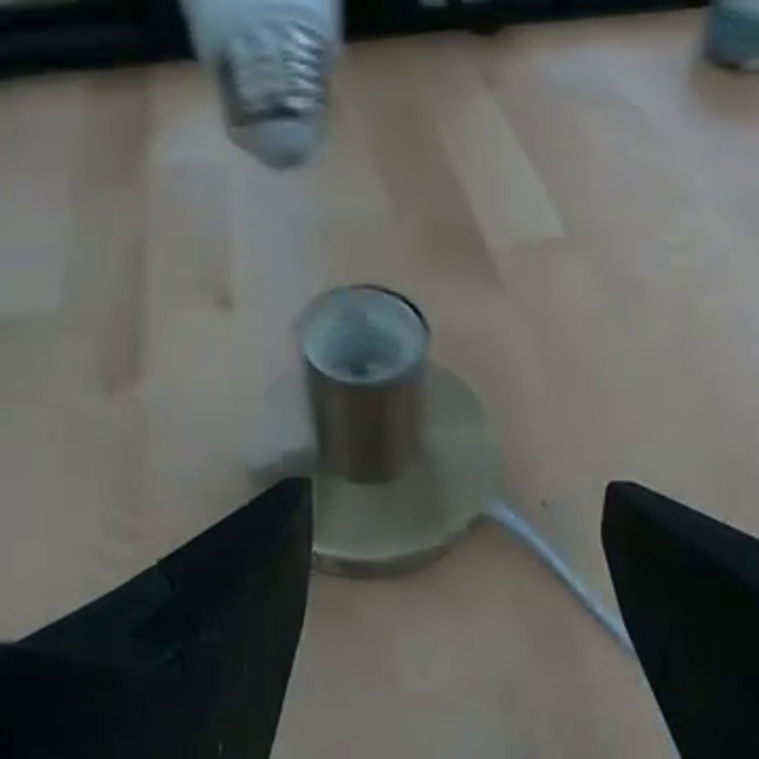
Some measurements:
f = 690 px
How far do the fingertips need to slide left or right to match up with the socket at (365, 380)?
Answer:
left 18mm
